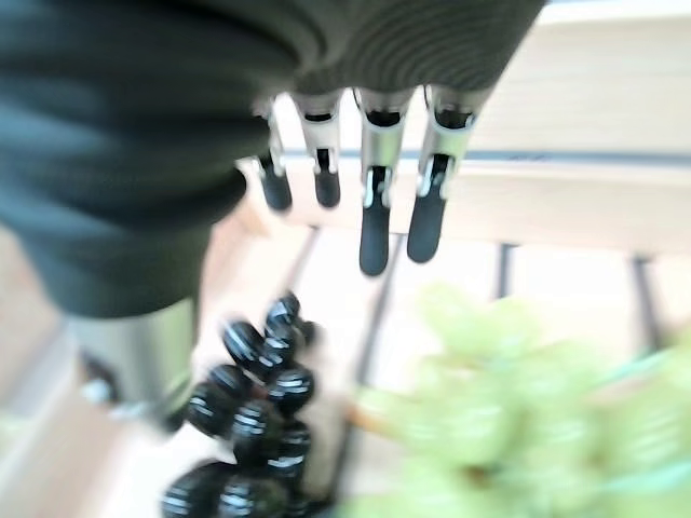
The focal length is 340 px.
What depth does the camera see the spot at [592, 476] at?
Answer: roughly 11.3 centimeters
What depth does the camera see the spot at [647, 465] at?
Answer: roughly 10.8 centimeters
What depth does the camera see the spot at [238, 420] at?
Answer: roughly 16.6 centimeters
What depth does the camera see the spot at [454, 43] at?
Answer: roughly 6.5 centimeters
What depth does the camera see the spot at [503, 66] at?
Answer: roughly 7.6 centimeters
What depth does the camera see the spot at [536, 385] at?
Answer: roughly 12.7 centimeters
